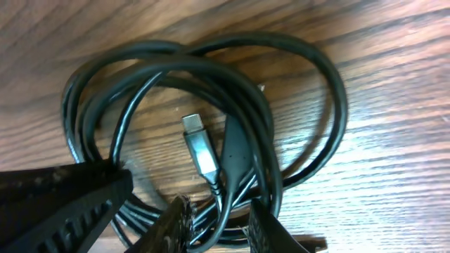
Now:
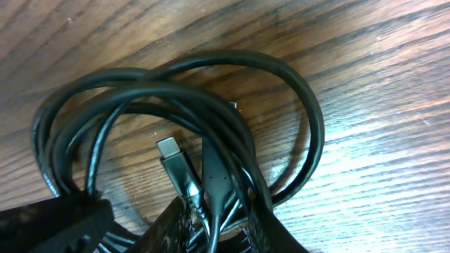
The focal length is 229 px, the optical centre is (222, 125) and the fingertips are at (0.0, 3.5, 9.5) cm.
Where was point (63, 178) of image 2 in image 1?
[89, 145]
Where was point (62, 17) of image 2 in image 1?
out of view
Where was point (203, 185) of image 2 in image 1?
[222, 163]
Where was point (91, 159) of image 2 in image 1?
[119, 128]
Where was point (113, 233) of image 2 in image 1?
[130, 202]
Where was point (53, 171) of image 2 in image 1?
[81, 136]
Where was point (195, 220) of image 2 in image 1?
[209, 196]
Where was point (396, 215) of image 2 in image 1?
[401, 207]
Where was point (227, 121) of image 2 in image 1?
[252, 102]
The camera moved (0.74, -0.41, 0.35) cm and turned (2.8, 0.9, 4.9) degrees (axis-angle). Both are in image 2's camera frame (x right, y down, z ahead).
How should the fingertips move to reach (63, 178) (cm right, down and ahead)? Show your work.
Same point in image 1: (89, 145)
Lens distortion: small
Corrected for the turn = (89, 145) rotated by (-2.8, -0.9, -4.9) degrees = (86, 168)
Shift in x = 86 - 63 = 23 px
Pixels from centre = 86 - 222 = -136 px
Depth = (focal length · move right - pixels from centre · move ahead) / shift = (229 · 0.74 - (-136) · 0.35) / 23 = (169.46 - (-47.6)) / 23 = 217.06 / 23 = 9.4 cm
Right of the camera = (x - centre x) · depth / focal length = (63 - 222) · 9.4 / 229 = -6.5 cm
Down from the camera = (y - centre y) · depth / focal length = (178 - 125) · 9.4 / 229 = 2.2 cm
From the fingertips = (right, down, depth) - fingertips = (-6.5, 2.2, 9.4) - (0.0, 3.5, 9.5) = (-6.5, -1.3, -0.1) cm
Between the fingers? no
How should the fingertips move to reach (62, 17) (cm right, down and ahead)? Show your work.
Same point in image 1: out of view, so can't triangulate
Estimated depth ≈ 8.9 cm
Right of the camera = (x - centre x) · depth / focal length = (62 - 222) · 8.9 / 229 = -6.2 cm
Down from the camera = (y - centre y) · depth / focal length = (17 - 125) · 8.9 / 229 = -4.2 cm
From the fingertips = (right, down, depth) - fingertips = (-6.2, -4.2, 8.9) - (0.0, 3.5, 9.5) = (-6.2, -7.7, -0.6) cm
Between the fingers? no
